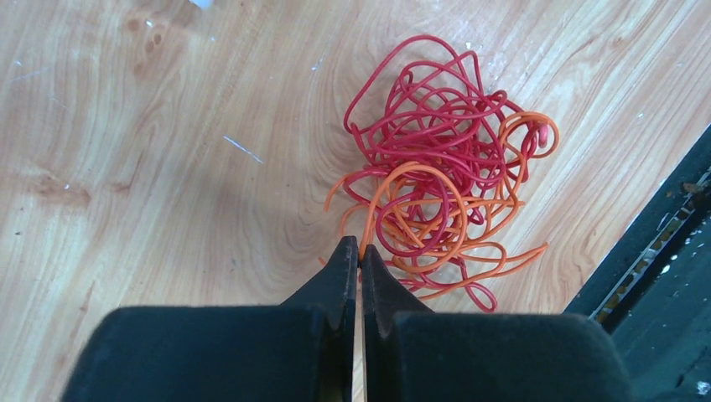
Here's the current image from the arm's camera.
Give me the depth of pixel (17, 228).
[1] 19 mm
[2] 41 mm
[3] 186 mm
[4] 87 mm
[3] 186 mm
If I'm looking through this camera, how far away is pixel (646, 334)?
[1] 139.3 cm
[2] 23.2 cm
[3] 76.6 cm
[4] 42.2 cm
[2] 23.2 cm
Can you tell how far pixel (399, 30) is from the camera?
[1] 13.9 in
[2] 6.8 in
[2] 6.8 in
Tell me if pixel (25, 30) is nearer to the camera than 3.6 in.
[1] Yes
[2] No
[2] No
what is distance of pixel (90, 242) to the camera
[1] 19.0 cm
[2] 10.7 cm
[1] 19.0 cm
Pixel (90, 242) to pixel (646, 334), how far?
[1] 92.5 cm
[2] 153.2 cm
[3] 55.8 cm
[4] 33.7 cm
[4] 33.7 cm
